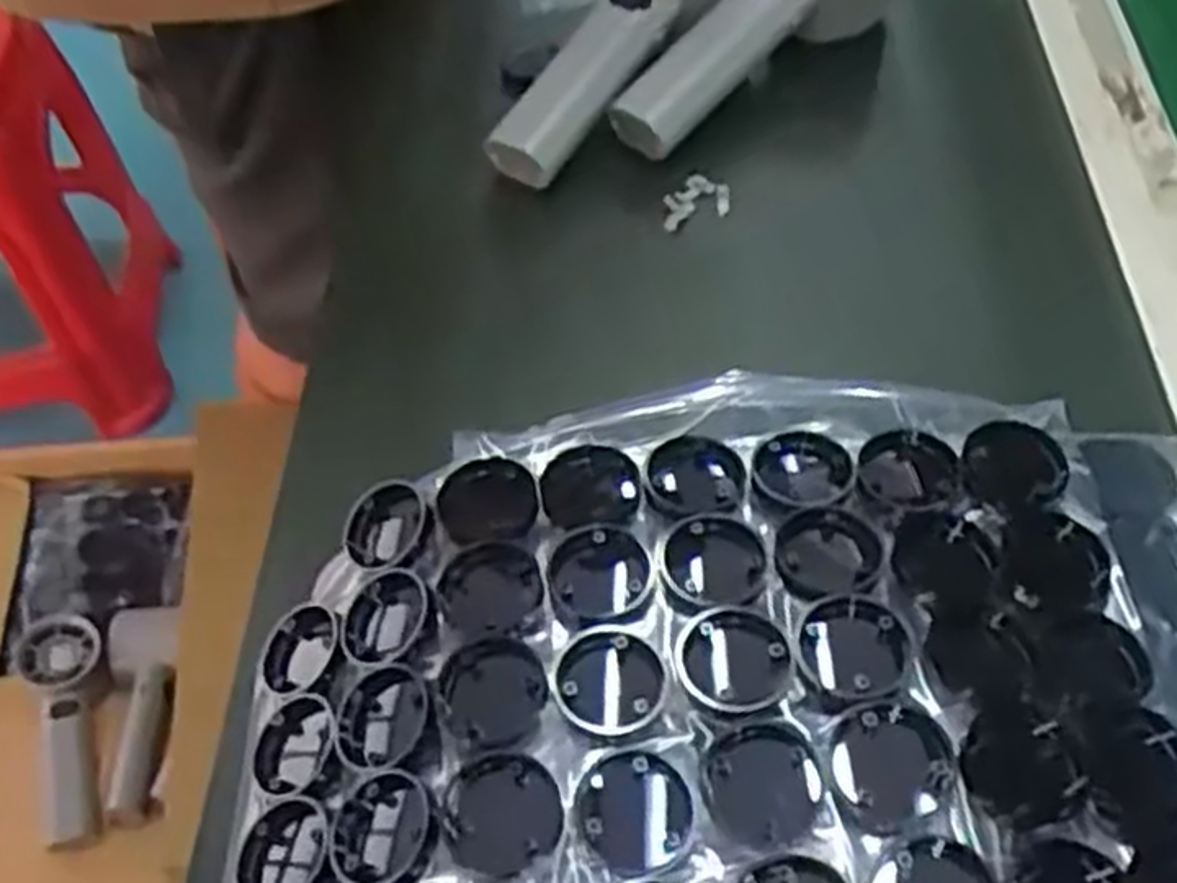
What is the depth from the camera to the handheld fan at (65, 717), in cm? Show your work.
Opposite edges: (58, 614), (58, 850)
Actual size across the line of sight ≈ 16.2 cm
Apparent size = 850 − 614 = 236 px
Focal length ≈ 1150 px
Depth = focal length × actual size / apparent size = 1150 × 16.2 / 236 = 78.9 cm
